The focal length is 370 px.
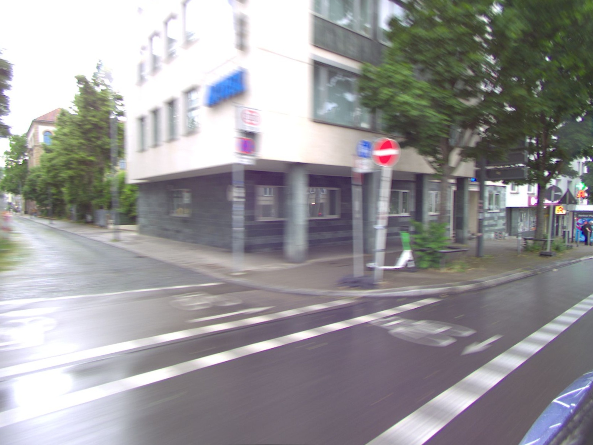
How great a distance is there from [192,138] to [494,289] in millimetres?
10159

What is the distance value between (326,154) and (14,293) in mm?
8628

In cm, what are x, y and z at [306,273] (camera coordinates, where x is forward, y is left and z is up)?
(938, -24, -125)

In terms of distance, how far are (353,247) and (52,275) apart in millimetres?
10333

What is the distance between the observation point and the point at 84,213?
41.4 metres

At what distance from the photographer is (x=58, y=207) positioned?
53685 mm

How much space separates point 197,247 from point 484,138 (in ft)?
34.6

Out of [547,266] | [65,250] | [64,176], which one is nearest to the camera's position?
[547,266]

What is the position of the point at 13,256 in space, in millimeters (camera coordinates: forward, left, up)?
(11292, 9179, -1063)

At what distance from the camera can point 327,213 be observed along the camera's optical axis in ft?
52.3

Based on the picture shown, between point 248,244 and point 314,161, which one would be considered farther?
point 248,244

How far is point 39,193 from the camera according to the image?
203ft

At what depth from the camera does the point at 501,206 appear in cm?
2741

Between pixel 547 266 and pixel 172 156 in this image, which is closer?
pixel 547 266

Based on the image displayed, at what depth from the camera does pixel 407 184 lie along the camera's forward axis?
19.7 meters

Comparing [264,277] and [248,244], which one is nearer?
[264,277]

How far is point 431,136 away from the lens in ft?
31.5

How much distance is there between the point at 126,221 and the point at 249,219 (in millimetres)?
20470

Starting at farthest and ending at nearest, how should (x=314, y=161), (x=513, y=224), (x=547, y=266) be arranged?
(x=513, y=224)
(x=547, y=266)
(x=314, y=161)

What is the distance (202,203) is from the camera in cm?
1575

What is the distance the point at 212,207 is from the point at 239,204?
6.65 feet

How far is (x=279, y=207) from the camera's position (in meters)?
14.7

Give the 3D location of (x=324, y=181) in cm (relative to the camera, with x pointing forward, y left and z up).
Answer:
(1572, -114, 166)
